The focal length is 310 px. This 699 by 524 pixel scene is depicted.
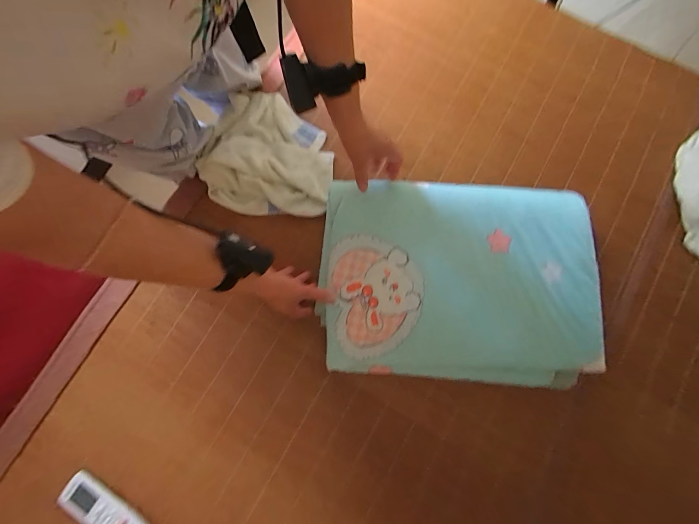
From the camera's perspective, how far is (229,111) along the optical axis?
2.101 ft

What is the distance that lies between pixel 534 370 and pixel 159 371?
2.233ft

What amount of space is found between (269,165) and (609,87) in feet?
2.581

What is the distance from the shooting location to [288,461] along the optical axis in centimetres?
55.1

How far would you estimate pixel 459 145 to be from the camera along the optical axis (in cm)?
67.9

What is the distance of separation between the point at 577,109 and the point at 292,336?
780 millimetres

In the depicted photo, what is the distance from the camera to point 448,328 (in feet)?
1.778

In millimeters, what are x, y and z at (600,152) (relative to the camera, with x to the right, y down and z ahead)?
(573, -249, 710)

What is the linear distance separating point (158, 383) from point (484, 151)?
0.809 meters

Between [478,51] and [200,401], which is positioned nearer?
[200,401]

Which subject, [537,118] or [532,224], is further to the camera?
[537,118]

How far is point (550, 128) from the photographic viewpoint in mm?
685

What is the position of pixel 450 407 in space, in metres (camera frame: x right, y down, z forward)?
(0.200, 0.289, 0.616)

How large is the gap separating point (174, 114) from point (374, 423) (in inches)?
25.92

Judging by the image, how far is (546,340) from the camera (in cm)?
53.5

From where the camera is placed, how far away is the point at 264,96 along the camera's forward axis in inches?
26.16

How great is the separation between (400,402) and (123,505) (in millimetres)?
507

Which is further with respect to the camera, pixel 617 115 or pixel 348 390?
pixel 617 115

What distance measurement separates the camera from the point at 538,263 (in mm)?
559

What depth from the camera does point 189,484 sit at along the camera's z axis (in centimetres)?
53.8

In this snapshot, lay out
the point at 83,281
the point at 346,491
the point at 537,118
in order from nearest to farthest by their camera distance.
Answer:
the point at 346,491 < the point at 537,118 < the point at 83,281

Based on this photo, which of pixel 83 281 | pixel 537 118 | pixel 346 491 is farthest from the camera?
pixel 83 281

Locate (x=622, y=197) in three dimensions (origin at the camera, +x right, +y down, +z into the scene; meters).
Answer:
(0.596, -0.141, 0.679)
